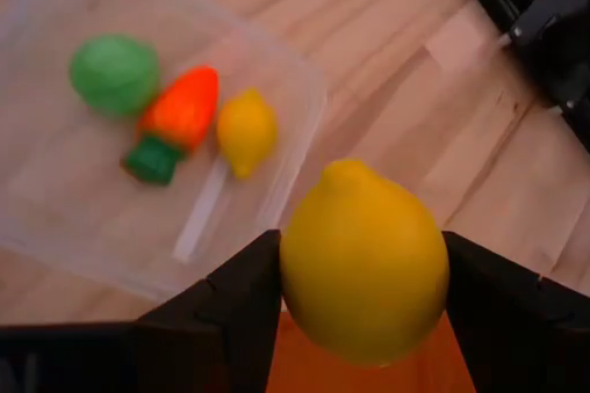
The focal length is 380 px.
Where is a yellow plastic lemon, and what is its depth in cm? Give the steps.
Pixel: (364, 254)
Edge pixels: (289, 222), (439, 314)
Apparent size = √((439 − 289)² + (314 − 222)²) = 176 px
Physical size ≈ 4.4 cm
Distance from the camera = focal length × physical size / apparent size = 380 × 4.4 / 176 = 9.5 cm
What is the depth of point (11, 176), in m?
0.226
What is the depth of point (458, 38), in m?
0.424
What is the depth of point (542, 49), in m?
0.438
